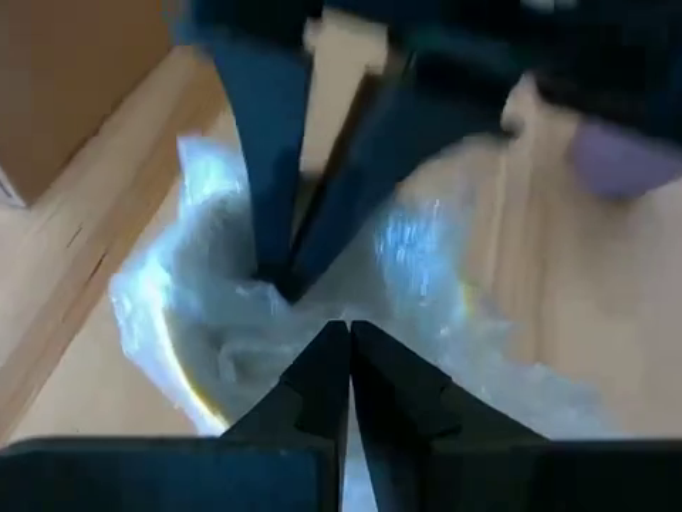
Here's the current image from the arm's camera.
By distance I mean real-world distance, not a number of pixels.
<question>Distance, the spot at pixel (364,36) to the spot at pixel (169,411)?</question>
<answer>12.7 inches</answer>
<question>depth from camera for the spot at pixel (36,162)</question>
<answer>9.1 inches</answer>
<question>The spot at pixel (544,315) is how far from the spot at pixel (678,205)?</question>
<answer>6.6 inches</answer>
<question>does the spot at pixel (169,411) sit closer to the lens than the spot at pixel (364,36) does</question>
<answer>yes</answer>
